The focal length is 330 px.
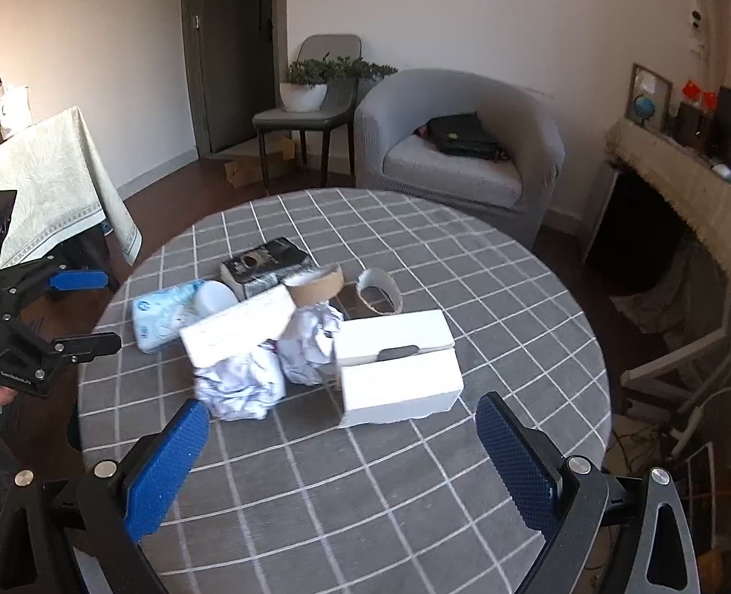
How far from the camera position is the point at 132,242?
2.176ft

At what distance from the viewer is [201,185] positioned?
1.763m

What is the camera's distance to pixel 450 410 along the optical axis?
0.708 feet

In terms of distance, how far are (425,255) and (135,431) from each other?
1.039 ft

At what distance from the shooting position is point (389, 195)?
0.459 meters

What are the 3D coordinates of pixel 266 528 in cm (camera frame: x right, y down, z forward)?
(-5.3, 13.1, 14.8)

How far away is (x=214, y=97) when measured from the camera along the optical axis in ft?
6.503

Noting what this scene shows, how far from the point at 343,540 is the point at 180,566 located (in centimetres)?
9.8

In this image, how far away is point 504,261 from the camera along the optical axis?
13.96 inches

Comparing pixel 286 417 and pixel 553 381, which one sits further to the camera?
pixel 553 381

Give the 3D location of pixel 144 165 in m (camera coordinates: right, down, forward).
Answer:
(-1.478, -0.905, 1.767)

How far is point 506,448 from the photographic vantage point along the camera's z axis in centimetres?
8.6

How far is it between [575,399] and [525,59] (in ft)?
5.138

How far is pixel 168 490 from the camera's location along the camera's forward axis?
0.226 feet

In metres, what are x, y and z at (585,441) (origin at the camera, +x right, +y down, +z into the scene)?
(0.165, 0.105, 0.190)

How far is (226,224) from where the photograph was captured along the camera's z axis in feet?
1.259

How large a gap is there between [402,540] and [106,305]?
51.30 inches

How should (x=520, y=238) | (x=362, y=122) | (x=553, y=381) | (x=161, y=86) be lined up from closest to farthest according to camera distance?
(x=553, y=381) < (x=362, y=122) < (x=520, y=238) < (x=161, y=86)

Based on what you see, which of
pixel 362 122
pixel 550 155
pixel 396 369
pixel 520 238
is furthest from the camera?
pixel 520 238

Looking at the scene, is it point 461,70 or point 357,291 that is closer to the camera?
point 357,291

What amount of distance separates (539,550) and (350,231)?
1.166 feet

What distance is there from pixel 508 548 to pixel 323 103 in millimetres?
1665

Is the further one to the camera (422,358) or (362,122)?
(362,122)
